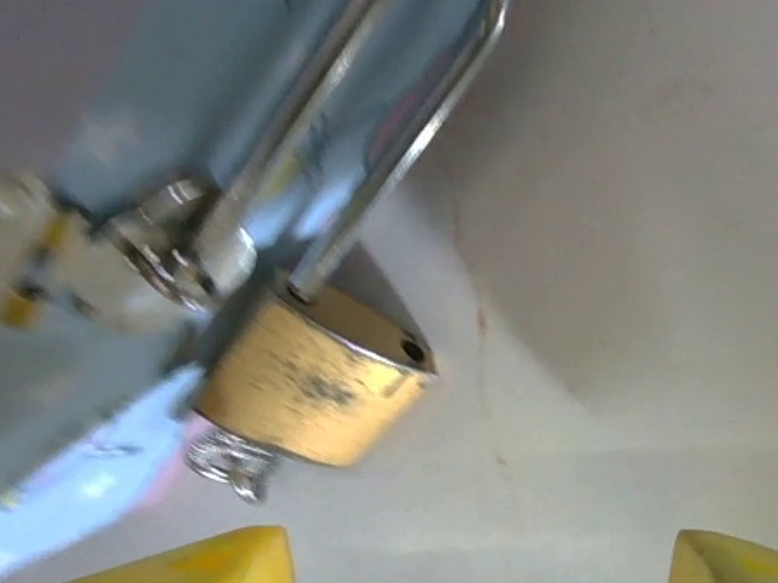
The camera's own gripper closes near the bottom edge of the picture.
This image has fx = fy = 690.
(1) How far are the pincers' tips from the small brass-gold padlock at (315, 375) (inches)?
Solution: Estimated at 1.4 inches.
